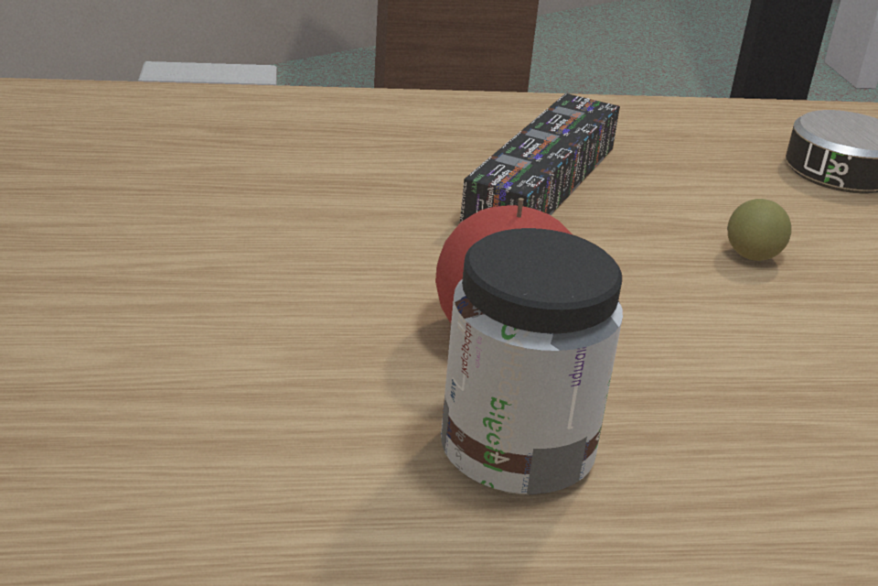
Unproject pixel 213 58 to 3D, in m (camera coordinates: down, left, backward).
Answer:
(-0.657, 0.631, -3.036)

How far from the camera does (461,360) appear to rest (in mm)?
472

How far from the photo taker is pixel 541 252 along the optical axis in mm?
476

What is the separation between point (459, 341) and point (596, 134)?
35.8 centimetres

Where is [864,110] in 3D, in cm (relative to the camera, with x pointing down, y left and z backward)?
(-16.1, -37.7, -96.0)

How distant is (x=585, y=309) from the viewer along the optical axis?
1.455ft

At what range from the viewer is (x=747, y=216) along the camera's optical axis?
68.3 cm

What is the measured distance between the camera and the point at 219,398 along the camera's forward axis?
539 millimetres

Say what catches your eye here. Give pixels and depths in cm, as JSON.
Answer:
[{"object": "jar", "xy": [530, 359], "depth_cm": 44.9}]

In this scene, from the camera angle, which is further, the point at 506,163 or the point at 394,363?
the point at 506,163

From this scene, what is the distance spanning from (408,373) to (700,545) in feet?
0.573

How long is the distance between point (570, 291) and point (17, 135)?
505 millimetres

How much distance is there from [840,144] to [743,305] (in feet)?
0.697

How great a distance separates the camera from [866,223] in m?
0.763

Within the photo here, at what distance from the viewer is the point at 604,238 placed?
715mm

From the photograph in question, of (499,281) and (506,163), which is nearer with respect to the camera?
(499,281)

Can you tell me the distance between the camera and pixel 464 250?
1.832 ft

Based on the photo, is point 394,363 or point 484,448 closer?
point 484,448
